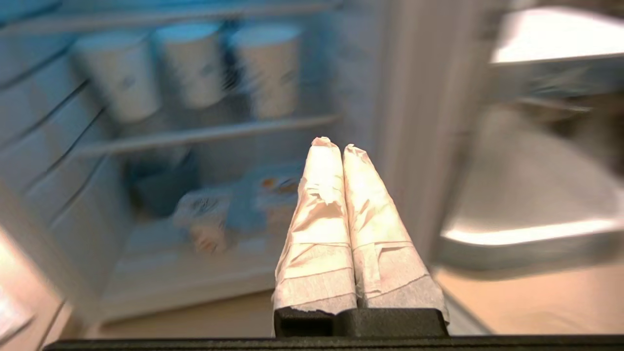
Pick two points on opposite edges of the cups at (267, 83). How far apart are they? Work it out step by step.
Actual size ≈ 10.6 cm
Edge pixels: (267, 25), (267, 118)
Size in pixels = 118 - 25 = 93 px
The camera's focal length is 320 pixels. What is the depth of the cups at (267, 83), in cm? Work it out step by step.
Distance = focal length · actual size / size in pixels = 320 · 10.6 / 93 = 36.5 cm
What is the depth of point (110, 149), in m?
0.340
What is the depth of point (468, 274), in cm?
44.1
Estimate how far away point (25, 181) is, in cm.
28.9
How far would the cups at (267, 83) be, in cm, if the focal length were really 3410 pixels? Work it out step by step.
Distance = focal length · actual size / size in pixels = 3410 · 10.6 / 93 = 388.7 cm
